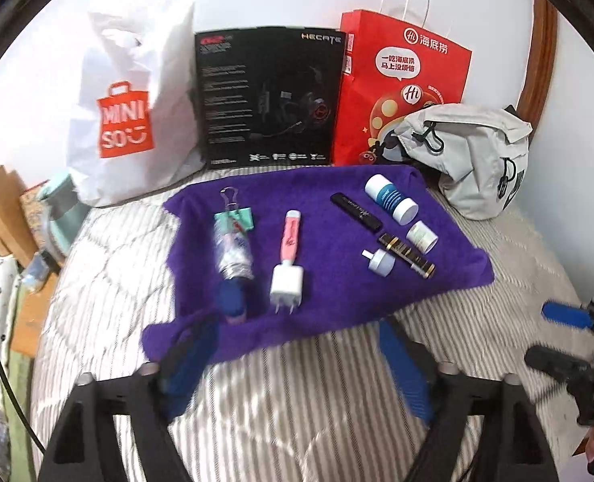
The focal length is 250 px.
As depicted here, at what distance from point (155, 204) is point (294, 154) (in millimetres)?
239

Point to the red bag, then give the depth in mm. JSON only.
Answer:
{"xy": [399, 86], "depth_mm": 299}

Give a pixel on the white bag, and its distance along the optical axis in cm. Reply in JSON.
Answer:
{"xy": [134, 103], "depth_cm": 22.3}

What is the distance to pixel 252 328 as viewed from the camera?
0.584 feet

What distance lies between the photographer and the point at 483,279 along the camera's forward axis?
245 millimetres

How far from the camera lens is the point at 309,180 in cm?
33.7

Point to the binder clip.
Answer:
[232, 205]

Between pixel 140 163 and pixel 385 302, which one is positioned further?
pixel 140 163

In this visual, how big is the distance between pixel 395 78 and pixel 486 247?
0.29 meters

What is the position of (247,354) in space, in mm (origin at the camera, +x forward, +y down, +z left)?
(198, 100, 44)

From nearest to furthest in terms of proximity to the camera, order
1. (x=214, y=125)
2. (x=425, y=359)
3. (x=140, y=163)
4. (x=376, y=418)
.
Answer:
(x=425, y=359), (x=376, y=418), (x=140, y=163), (x=214, y=125)

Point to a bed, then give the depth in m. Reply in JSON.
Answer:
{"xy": [303, 396], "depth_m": 0.174}

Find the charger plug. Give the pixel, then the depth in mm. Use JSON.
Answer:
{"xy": [286, 285], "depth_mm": 215}

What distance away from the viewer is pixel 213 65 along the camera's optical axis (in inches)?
10.46

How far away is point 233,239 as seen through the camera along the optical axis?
0.774ft

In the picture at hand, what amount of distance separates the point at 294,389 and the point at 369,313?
0.09m

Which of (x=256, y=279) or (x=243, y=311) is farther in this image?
(x=256, y=279)

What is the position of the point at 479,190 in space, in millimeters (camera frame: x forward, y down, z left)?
(296, -81, -277)

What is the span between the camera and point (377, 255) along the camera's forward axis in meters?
0.25

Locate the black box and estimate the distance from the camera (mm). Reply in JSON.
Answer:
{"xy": [268, 94], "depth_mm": 315}

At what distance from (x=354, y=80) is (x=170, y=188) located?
33.0 cm

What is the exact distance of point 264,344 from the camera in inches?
7.70

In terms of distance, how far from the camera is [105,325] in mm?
199
